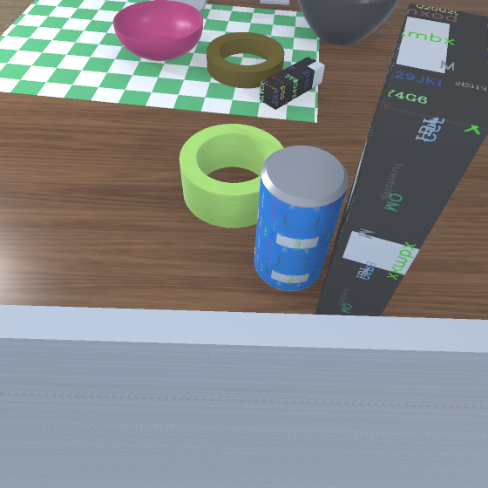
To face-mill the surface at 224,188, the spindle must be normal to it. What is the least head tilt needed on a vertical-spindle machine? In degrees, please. Around 0°.
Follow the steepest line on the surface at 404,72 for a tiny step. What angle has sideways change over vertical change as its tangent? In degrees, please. Around 90°.
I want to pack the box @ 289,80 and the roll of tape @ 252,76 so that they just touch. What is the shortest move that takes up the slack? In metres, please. Around 0.018 meters.
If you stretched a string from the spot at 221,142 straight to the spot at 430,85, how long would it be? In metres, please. Around 0.277 meters.
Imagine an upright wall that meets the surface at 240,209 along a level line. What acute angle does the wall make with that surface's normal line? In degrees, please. Around 90°.
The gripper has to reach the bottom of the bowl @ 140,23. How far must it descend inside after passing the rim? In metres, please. Around 0.042 meters.
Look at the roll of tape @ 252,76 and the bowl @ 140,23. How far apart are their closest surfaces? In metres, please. Around 0.015 meters.
